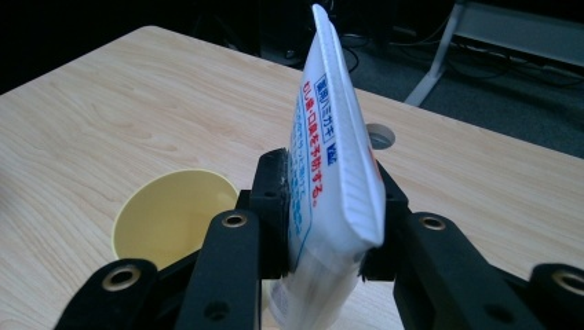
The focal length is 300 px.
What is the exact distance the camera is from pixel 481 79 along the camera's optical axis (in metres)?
1.53

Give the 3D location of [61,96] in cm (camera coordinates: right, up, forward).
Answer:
(-36.3, 10.7, 46.8)

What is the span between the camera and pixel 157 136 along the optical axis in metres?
0.40

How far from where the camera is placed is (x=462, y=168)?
1.132ft

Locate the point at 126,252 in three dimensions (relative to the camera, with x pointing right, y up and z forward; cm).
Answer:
(-10.8, -5.7, 19.4)

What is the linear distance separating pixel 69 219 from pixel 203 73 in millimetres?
291

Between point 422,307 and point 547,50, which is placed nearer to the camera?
point 422,307

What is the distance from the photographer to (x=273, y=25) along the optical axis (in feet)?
4.93

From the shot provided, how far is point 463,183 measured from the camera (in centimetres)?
33.0

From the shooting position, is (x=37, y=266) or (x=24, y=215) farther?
(x=24, y=215)

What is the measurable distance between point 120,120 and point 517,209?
0.50 m

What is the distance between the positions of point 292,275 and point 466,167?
0.33 m

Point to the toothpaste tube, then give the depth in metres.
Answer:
(334,157), 0.071 metres

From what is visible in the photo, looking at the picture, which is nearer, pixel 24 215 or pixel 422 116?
pixel 24 215

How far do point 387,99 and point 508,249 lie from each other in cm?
24.2

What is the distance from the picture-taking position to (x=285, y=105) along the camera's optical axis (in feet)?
1.42

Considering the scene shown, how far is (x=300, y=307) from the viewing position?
87mm

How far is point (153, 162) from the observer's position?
0.37 m
